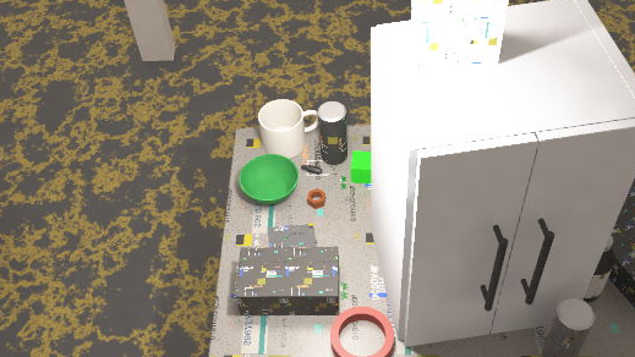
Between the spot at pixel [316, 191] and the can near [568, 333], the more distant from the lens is the spot at pixel [316, 191].
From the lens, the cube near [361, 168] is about 1.401 m away.
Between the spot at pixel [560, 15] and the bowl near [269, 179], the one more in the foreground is the spot at pixel [560, 15].
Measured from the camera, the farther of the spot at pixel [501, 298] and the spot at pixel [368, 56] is the spot at pixel [368, 56].
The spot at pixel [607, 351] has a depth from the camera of 1.197 m.
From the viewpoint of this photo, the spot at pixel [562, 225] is 1.001 m away.
